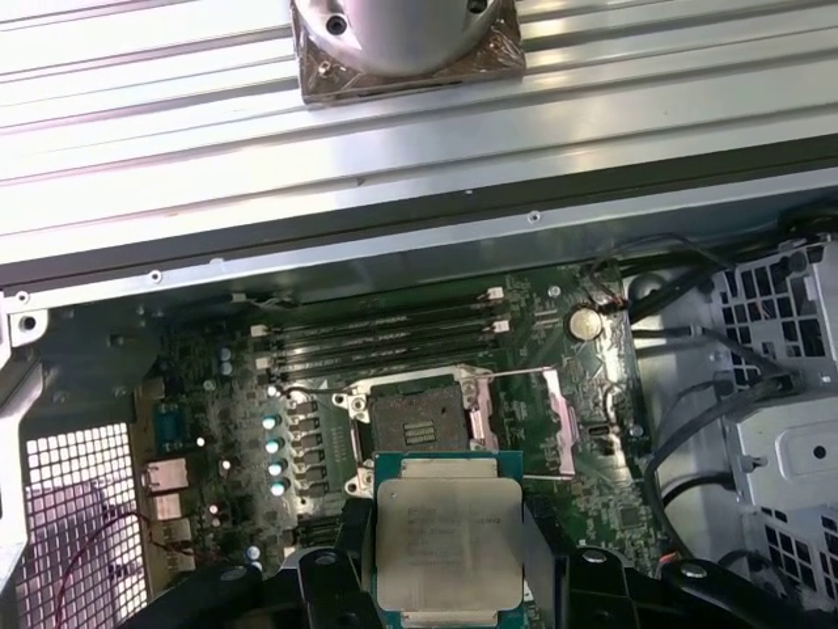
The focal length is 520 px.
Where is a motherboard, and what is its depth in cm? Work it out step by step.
Location: (283, 393)
Opposite edges: (151, 419), (643, 419)
Apparent size = 643 − 151 = 492 px
True size ≈ 30.7 cm
Depth = focal length × true size / apparent size = 520 × 30.7 / 492 = 32.4 cm
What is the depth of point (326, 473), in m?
0.325
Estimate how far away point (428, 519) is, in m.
0.155
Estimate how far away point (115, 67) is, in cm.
37.5
